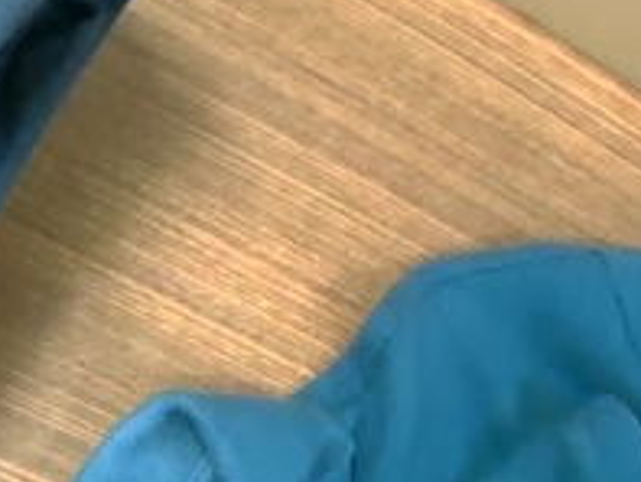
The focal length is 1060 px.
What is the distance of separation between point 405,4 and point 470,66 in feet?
0.109

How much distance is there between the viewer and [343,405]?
33.0 centimetres

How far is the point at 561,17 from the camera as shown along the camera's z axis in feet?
1.364

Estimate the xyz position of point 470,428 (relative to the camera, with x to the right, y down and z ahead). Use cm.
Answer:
(4.8, 6.1, 34.6)

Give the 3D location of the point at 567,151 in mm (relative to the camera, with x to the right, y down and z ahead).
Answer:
(92, -33, 407)

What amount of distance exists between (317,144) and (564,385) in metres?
0.118

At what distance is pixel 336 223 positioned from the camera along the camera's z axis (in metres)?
0.361

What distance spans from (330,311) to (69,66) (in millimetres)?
126

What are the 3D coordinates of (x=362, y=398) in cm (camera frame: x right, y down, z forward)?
(1.3, 5.0, 33.3)

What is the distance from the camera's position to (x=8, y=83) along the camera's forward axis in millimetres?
254

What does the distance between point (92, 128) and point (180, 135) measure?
0.029 meters

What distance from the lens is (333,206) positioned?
0.363 m

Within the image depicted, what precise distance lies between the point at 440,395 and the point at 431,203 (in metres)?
0.071

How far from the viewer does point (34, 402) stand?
0.303 m

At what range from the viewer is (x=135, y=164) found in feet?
1.121

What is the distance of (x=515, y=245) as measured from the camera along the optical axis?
0.384m

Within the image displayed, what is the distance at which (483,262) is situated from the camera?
0.372 m
